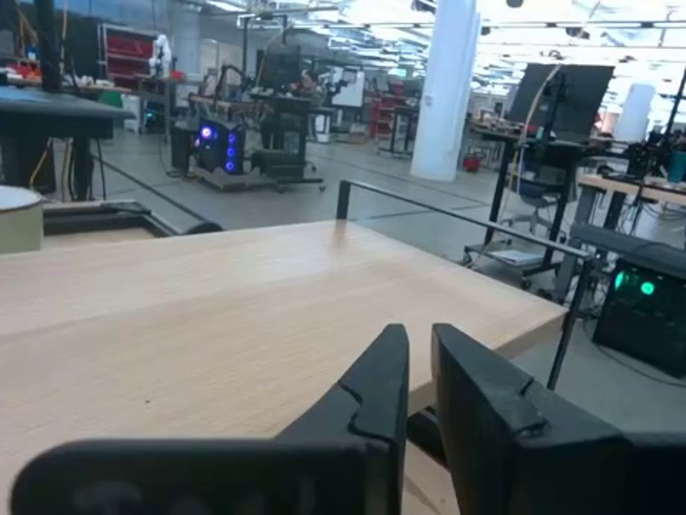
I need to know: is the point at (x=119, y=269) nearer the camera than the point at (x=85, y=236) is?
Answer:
yes
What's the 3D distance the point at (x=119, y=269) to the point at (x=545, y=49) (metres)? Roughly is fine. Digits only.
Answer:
4.9
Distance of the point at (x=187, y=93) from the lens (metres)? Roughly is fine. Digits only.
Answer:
4.6
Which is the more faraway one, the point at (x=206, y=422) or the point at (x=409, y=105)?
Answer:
point at (x=409, y=105)
